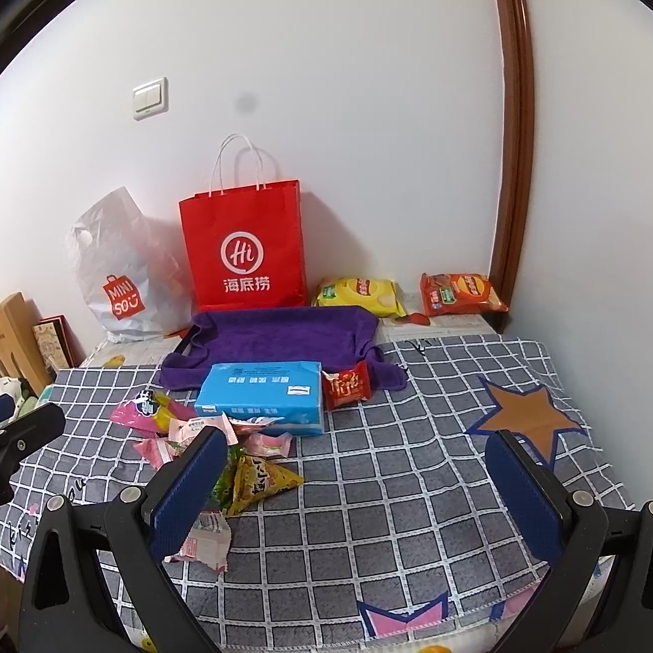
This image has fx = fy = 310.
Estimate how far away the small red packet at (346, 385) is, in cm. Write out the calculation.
Physical size ~ 4.6 cm
Opposite edges: (343, 371), (350, 404)
Size in pixels = sqrt((350 - 343)**2 + (404 - 371)**2) = 34 px
Distance = focal length * physical size / size in pixels = 310 * 4.6 / 34 = 41.9 cm
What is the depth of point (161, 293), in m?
0.529
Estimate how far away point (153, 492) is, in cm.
6.5
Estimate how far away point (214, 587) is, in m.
0.197
